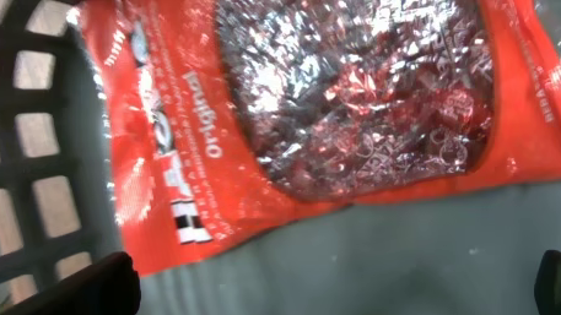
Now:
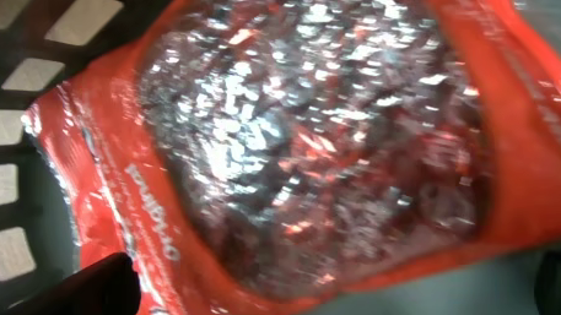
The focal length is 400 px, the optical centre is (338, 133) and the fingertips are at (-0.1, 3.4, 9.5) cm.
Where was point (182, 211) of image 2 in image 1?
[233, 118]
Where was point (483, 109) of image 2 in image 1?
[493, 79]
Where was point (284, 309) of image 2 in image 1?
[302, 210]
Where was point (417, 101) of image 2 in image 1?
[447, 63]
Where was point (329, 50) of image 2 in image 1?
[389, 10]
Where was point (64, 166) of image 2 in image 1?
[104, 64]
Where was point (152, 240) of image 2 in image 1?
[196, 139]
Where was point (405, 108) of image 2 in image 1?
[438, 67]
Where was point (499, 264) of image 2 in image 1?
[471, 201]
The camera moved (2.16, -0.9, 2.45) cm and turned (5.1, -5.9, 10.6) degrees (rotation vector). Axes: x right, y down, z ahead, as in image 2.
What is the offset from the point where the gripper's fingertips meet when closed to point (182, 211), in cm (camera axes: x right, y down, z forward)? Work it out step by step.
Same point in image 1: (233, 118)
Lens distortion: small
Corrected for the turn = (233, 118) rotated by (-5.1, 5.9, -10.6) degrees = (278, 169)
Parallax in x = 278 - 182 = 96 px
Pixels from centre = 278 - 338 = -60 px
Depth = (focal length · move right - pixels from centre · move ahead) / parallax = (400 · 2.16 - (-60) · 2.45) / 96 = (864 - (-147)) / 96 = 1011 / 96 = 10.5 cm
Right of the camera = (x - centre x) · depth / focal length = (182 - 338) · 10.5 / 400 = -4.1 cm
Down from the camera = (y - centre y) · depth / focal length = (211 - 133) · 10.5 / 400 = 2.0 cm
From the fingertips = (right, down, depth) - fingertips = (-4.1, 2.0, 10.5) - (-0.1, 3.4, 9.5) = (-4.0, -1.4, 1.0) cm
Would the fingertips close on that exact spot? maybe
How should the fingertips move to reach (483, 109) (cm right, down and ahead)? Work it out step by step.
Same point in image 1: (493, 79)
Lens distortion: small
Corrected for the turn = (493, 79) rotated by (-5.1, 5.9, -10.6) degrees = (530, 81)
Parallax in x = 530 - 483 = 47 px
Pixels from centre = 530 - 338 = 192 px
Depth = (focal length · move right - pixels from centre · move ahead) / parallax = (400 · 2.16 - 192 · 2.45) / 47 = (864 - 470.4) / 47 = 393.6 / 47 = 8.4 cm
Right of the camera = (x - centre x) · depth / focal length = (483 - 338) · 8.4 / 400 = 3.0 cm
Down from the camera = (y - centre y) · depth / focal length = (109 - 133) · 8.4 / 400 = -0.5 cm
From the fingertips = (right, down, depth) - fingertips = (3.0, -0.5, 8.4) - (-0.1, 3.4, 9.5) = (3.1, -3.9, -1.1) cm
Would the fingertips close on that exact spot? no
